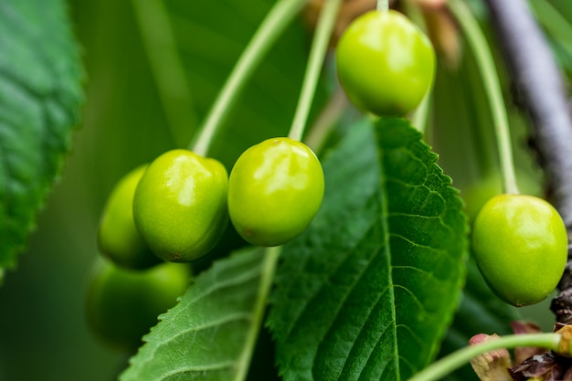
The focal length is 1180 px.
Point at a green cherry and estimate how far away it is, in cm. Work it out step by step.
Position in the image: (182, 205)
Edge pixels: (173, 260), (190, 151)
Size in pixels = sqrt((190 - 173)**2 + (260 - 151)**2) = 110 px
Physical size ~ 1.5 cm
Distance from the camera = focal length * physical size / size in pixels = 1180 * 1.5 / 110 = 16.1 cm
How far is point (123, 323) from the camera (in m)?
0.21
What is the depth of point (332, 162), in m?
0.20
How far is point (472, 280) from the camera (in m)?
0.20
